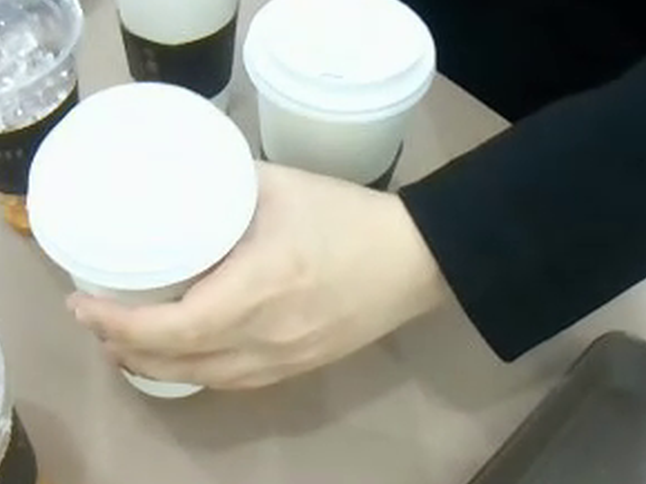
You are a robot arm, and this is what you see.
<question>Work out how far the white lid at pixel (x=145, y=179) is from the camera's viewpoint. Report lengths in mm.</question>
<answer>303</answer>
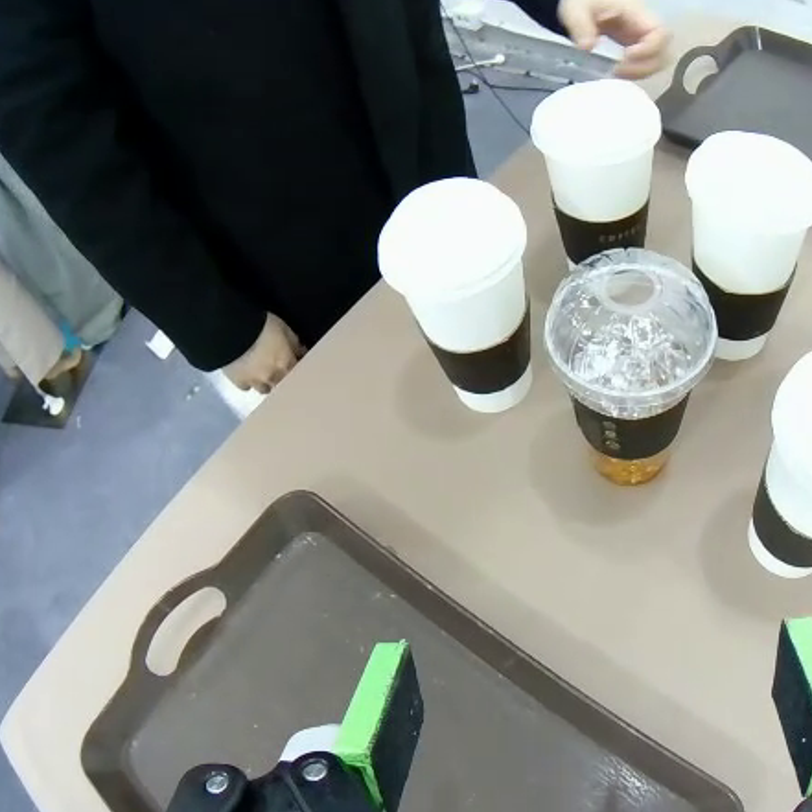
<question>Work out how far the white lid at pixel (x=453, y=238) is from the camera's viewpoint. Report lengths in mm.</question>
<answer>375</answer>
